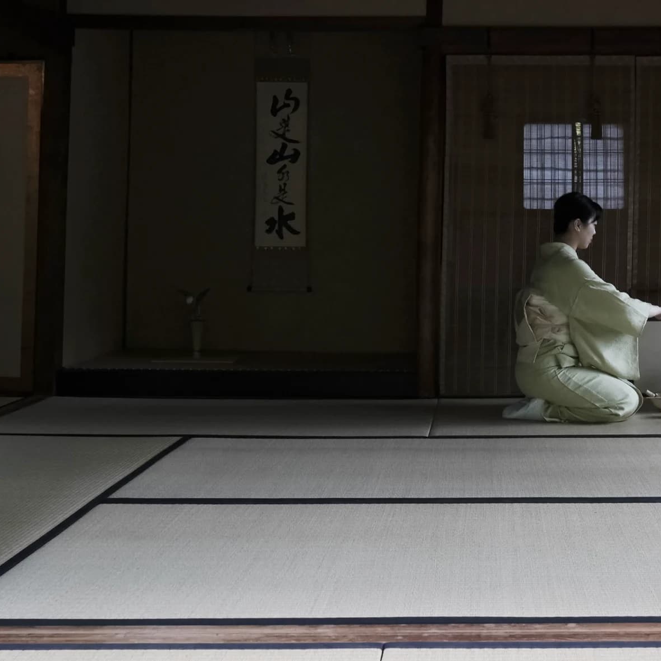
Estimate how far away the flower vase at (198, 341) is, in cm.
679.3
